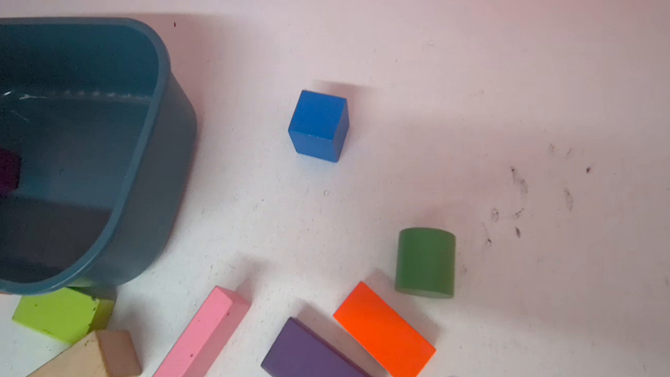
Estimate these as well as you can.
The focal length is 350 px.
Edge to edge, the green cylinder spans 3 cm.
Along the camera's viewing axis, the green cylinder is 18 cm out.
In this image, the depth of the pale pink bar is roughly 19 cm.
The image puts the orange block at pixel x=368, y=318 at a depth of 19 cm.
